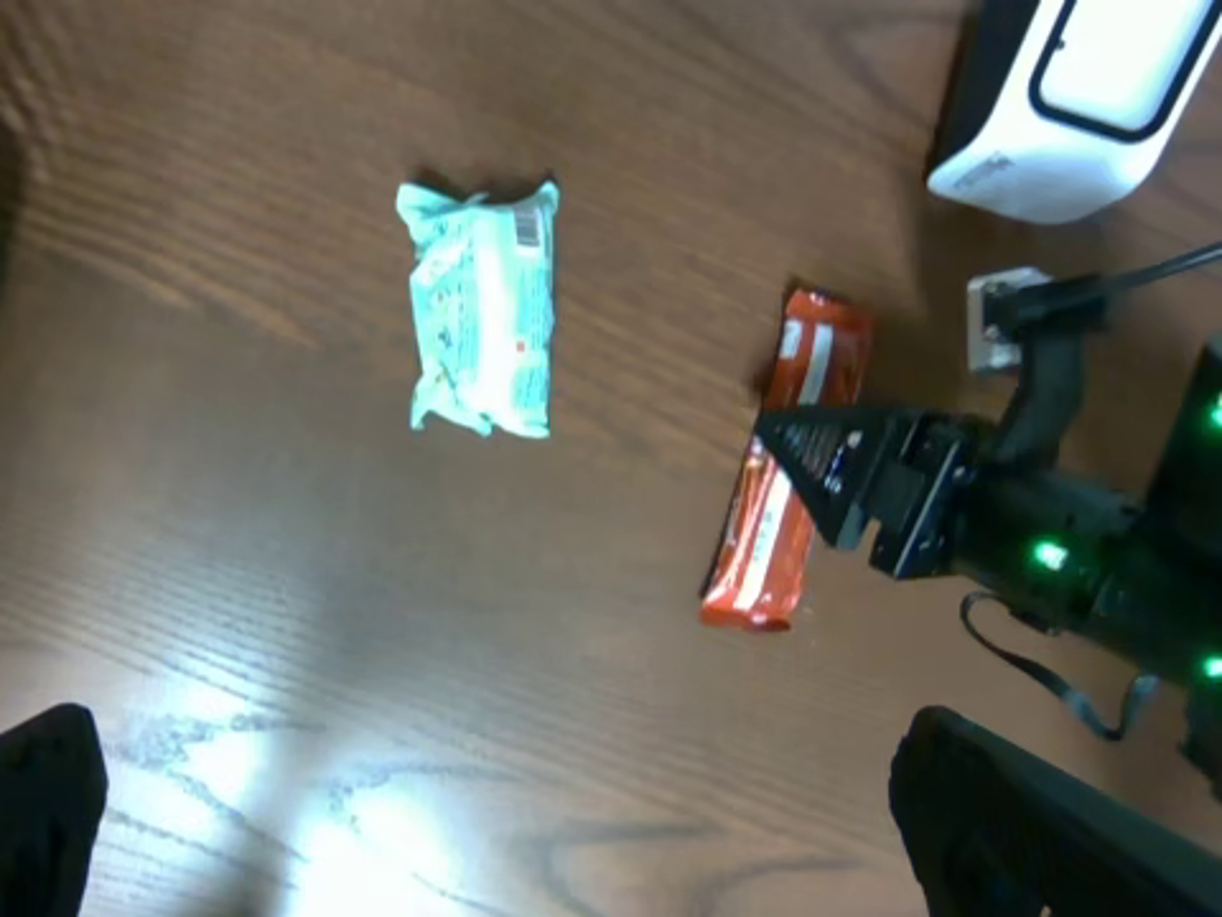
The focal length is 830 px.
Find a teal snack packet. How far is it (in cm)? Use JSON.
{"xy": [484, 245], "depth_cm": 38.5}
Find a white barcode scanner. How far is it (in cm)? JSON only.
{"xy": [1080, 67], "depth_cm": 37.2}
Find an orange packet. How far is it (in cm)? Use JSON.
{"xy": [826, 345], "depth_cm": 44.2}
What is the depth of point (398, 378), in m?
0.423
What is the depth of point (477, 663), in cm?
43.3
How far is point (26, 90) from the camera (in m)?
0.400
